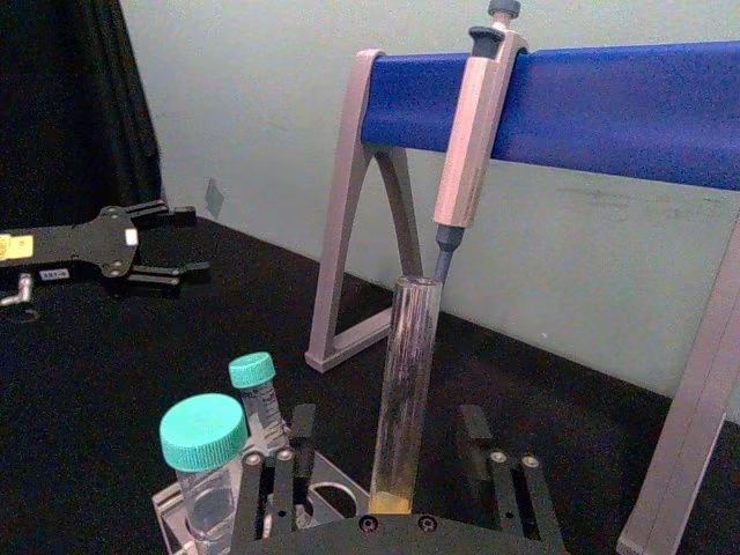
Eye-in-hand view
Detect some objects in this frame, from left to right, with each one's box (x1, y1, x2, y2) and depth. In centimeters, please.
- teal capped centrifuge tube: [160, 393, 249, 555], 17.8 cm
- teal capped centrifuge tube: [229, 353, 289, 457], 21.9 cm
- pipette: [434, 0, 527, 283], 26.5 cm

